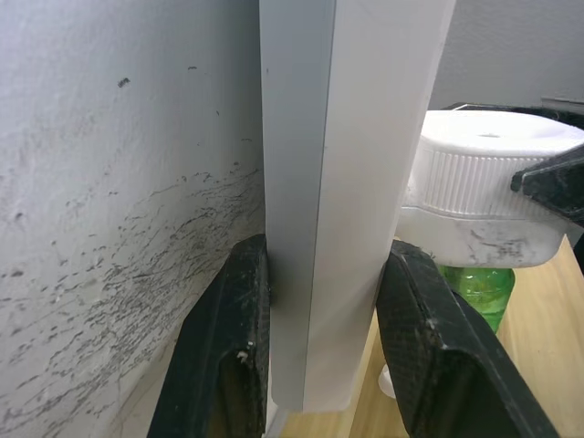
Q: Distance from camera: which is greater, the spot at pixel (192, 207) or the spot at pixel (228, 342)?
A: The spot at pixel (192, 207) is further.
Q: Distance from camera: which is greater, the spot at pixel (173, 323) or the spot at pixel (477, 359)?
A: The spot at pixel (173, 323) is further.
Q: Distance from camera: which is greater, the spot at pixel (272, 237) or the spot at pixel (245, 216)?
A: The spot at pixel (245, 216) is further.
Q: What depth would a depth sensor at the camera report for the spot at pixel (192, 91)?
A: Its depth is about 7.9cm.
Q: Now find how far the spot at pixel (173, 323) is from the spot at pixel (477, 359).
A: Roughly 7.3cm in a straight line.
